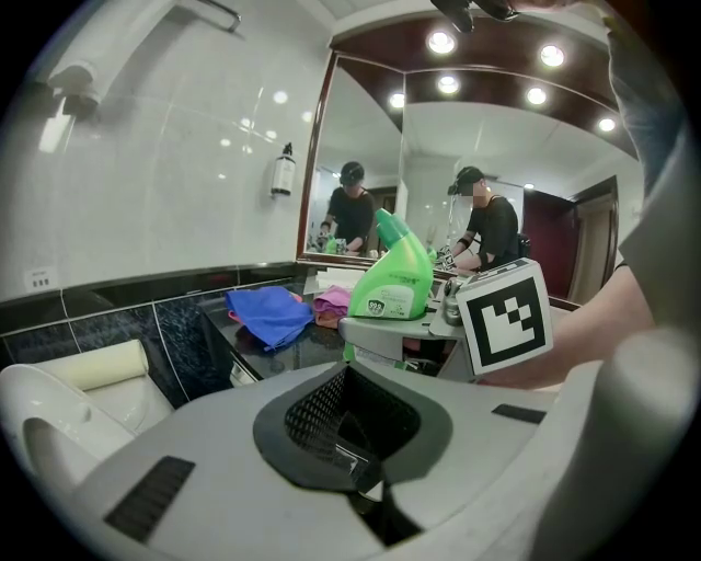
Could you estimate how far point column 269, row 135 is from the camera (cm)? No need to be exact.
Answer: Maybe 40 centimeters.
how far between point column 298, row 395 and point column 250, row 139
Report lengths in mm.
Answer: Estimated: 595 millimeters.
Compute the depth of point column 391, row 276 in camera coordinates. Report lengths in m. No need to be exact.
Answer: 0.16 meters, roughly.
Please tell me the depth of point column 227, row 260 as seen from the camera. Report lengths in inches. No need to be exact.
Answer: Approximately 16 inches.
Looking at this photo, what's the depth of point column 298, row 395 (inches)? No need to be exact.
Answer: Maybe 3 inches.
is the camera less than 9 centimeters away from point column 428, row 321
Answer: No
